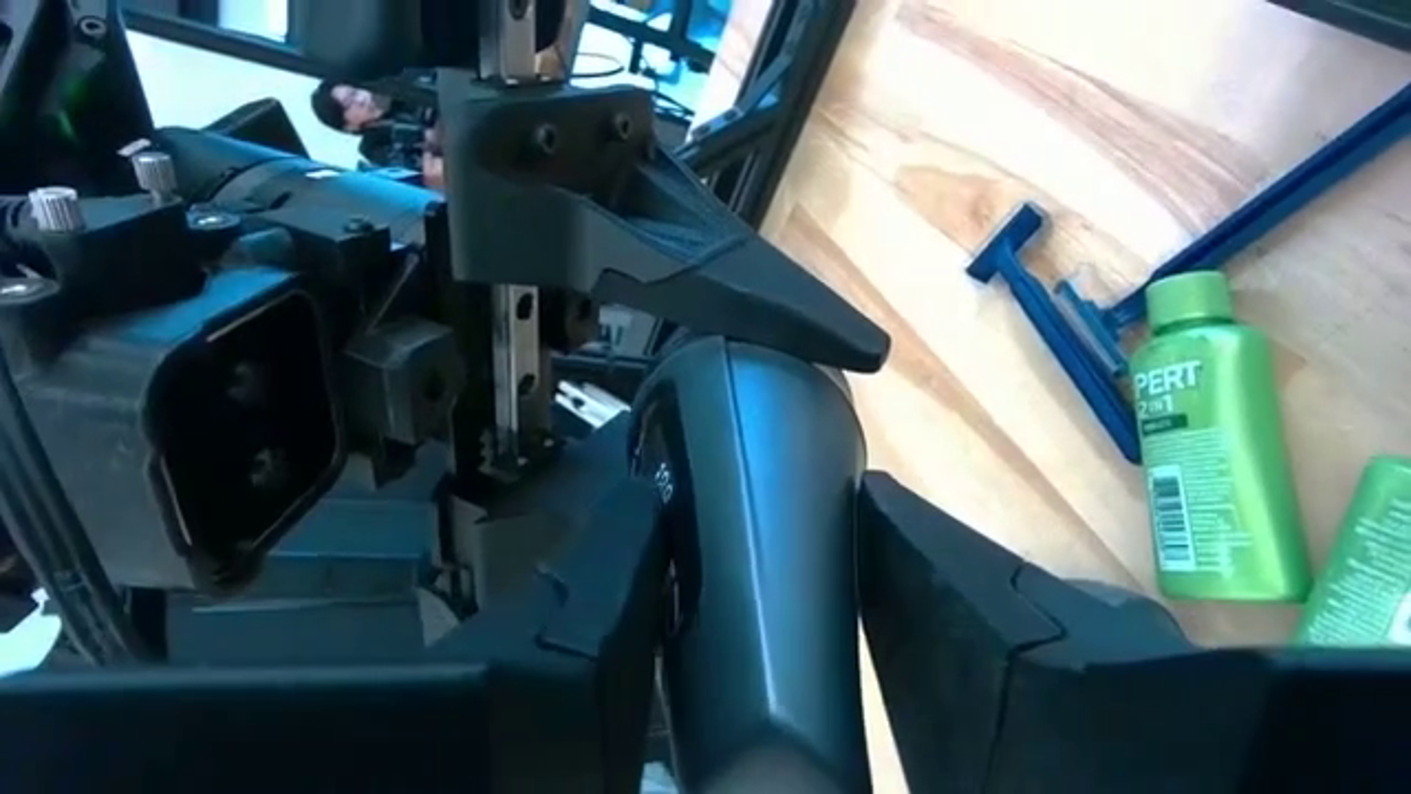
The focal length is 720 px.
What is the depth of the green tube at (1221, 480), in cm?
21.4
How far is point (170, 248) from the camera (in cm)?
12.0
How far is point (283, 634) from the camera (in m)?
0.164
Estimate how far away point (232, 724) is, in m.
0.034
